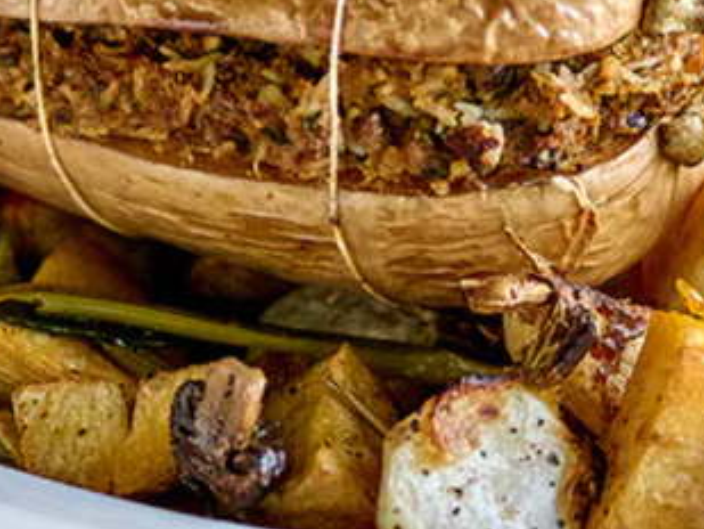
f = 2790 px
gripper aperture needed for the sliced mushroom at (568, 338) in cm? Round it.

About 2 cm

